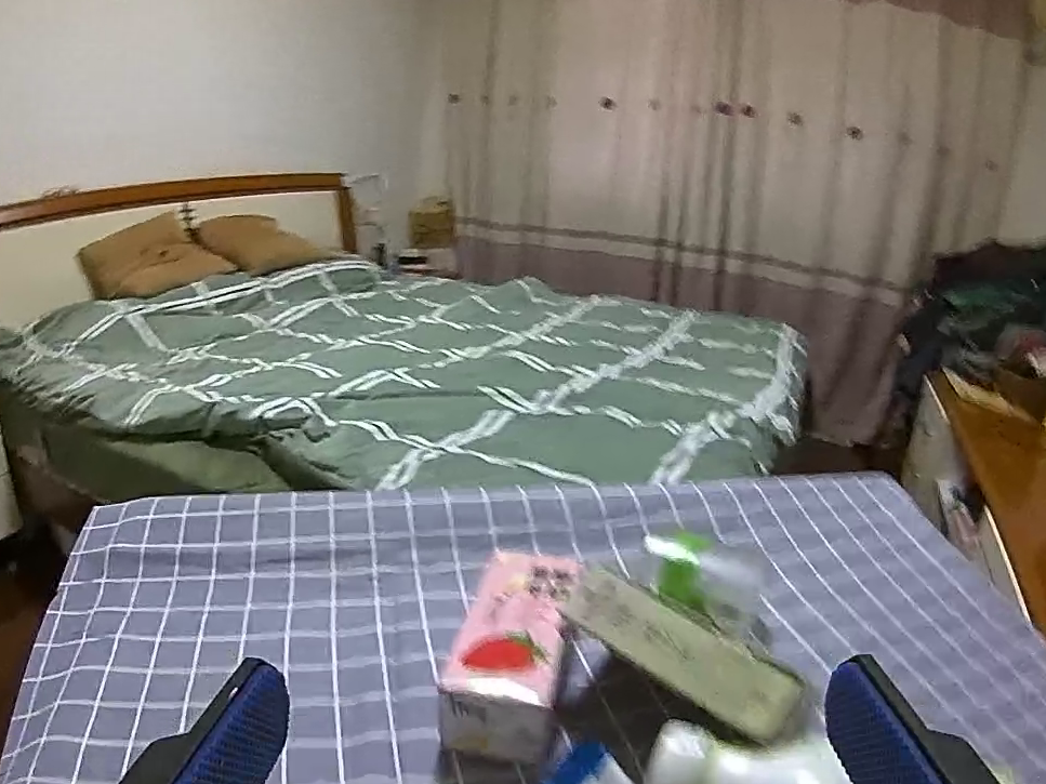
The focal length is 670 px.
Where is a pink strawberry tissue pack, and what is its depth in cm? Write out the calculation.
Pixel: (503, 668)
Opposite edges: (455, 645), (561, 663)
Span in pixels = sqrt((561 - 455)^2 + (663 - 645)^2) = 108 px
Real span ≈ 4.9 cm
Depth = focal length * real span / span in pixels = 670 * 4.9 / 108 = 30.4 cm
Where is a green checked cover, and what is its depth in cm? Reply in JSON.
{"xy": [353, 375], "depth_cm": 135.1}
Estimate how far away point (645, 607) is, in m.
0.29
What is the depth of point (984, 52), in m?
2.01
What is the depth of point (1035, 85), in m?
1.97
